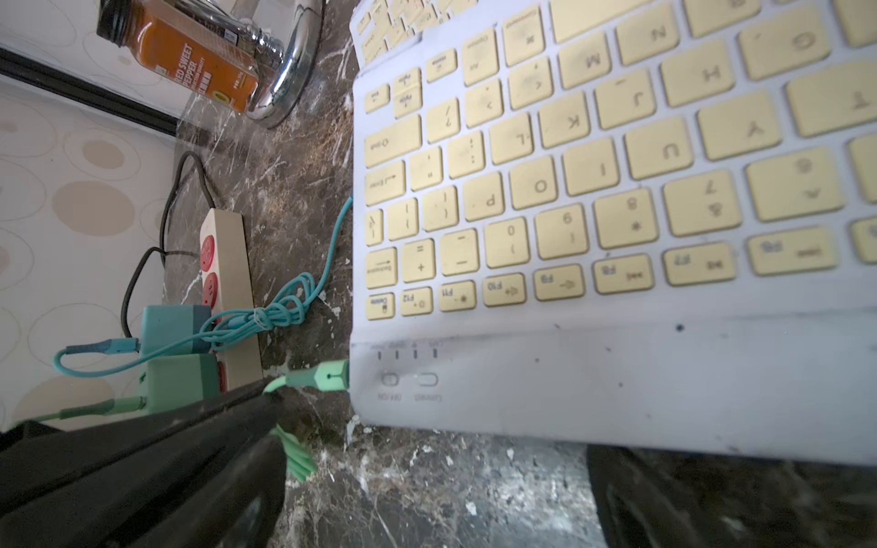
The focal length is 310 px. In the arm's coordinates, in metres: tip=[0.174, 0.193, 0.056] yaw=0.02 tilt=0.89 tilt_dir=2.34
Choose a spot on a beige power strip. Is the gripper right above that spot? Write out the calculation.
Beige power strip: pixel (232, 247)
Where the gripper would land: (447, 442)
Gap right in the image ≈ -0.307 m
Gap up in the image ≈ 0.105 m
Image right, in the arm's axes = (cos(yaw), sin(yaw)) = (cos(0.02), sin(0.02)) = (1.000, 0.020)
Image up, in the arm's axes = (-sin(yaw), cos(yaw)) = (-0.020, 1.000)
Move = gap right × image right + gap up × image up = -0.307 × (1.000, 0.020) + 0.105 × (-0.020, 1.000) = (-0.309, 0.099) m
Goal = tip + move = (0.174, 0.193) + (-0.309, 0.099) = (-0.135, 0.292) m
Distance to move = √((-0.309)² + 0.099²) = 0.324 m
Lined up (within 0.02 m)? 0.324 ≥ 0.02, so no
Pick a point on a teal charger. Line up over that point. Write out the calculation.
Teal charger: pixel (176, 327)
Where the gripper would land: (447, 442)
Gap right in the image ≈ -0.272 m
Gap up in the image ≈ 0.028 m
Image right, in the arm's axes = (cos(yaw), sin(yaw)) = (cos(0.02), sin(0.02)) = (1.000, 0.020)
Image up, in the arm's axes = (-sin(yaw), cos(yaw)) = (-0.020, 1.000)
Move = gap right × image right + gap up × image up = -0.272 × (1.000, 0.020) + 0.028 × (-0.020, 1.000) = (-0.273, 0.023) m
Goal = tip + move = (0.174, 0.193) + (-0.273, 0.023) = (-0.099, 0.216) m
Distance to move = √((-0.273)² + 0.023²) = 0.274 m
Lined up to begin with (within 0.02 m)? 0.274 ≥ 0.02, so no
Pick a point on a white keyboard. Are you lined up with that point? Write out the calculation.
White keyboard: pixel (617, 370)
Where the gripper would land: (447, 442)
Gap right in the image ≈ 0.047 m
Gap up in the image ≈ 0.024 m
Image right, in the arm's axes = (cos(yaw), sin(yaw)) = (cos(0.02), sin(0.02)) = (1.000, 0.020)
Image up, in the arm's axes = (-sin(yaw), cos(yaw)) = (-0.020, 1.000)
Move = gap right × image right + gap up × image up = 0.047 × (1.000, 0.020) + 0.024 × (-0.020, 1.000) = (0.047, 0.025) m
Goal = tip + move = (0.174, 0.193) + (0.047, 0.025) = (0.221, 0.218) m
Distance to move = √(0.047² + 0.025²) = 0.053 m
Lined up (within 0.02 m)? 0.053 ≥ 0.02, so no
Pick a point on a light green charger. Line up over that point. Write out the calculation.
Light green charger: pixel (177, 379)
Where the gripper would land: (447, 442)
Gap right in the image ≈ -0.247 m
Gap up in the image ≈ -0.008 m (measured parallel to the ground, though from here the point appears above the landing spot)
Image right, in the arm's axes = (cos(yaw), sin(yaw)) = (cos(0.02), sin(0.02)) = (1.000, 0.020)
Image up, in the arm's axes = (-sin(yaw), cos(yaw)) = (-0.020, 1.000)
Move = gap right × image right + gap up × image up = -0.247 × (1.000, 0.020) + (-0.008) × (-0.020, 1.000) = (-0.247, -0.013) m
Goal = tip + move = (0.174, 0.193) + (-0.247, -0.013) = (-0.073, 0.180) m
Distance to move = √((-0.247)² + (-0.013)²) = 0.247 m
Lined up to begin with (within 0.02 m)? 0.247 ≥ 0.02, so no
